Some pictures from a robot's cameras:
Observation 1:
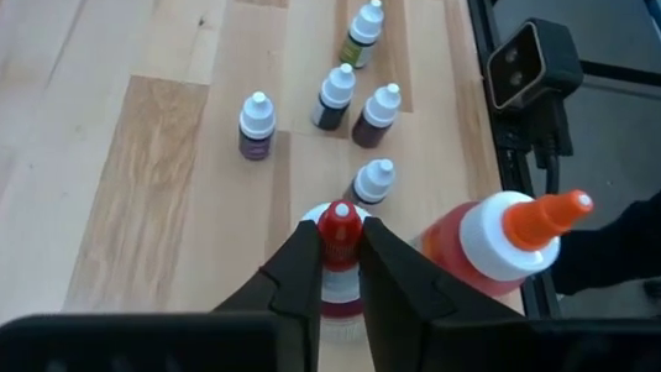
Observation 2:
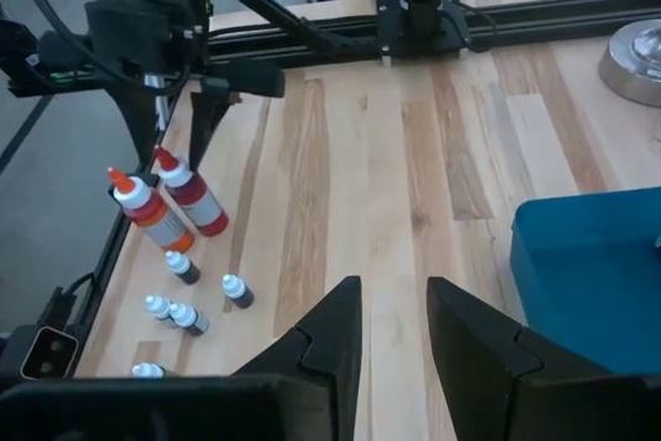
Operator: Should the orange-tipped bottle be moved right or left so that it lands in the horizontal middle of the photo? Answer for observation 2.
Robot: right
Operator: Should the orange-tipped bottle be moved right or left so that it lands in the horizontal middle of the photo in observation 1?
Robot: left
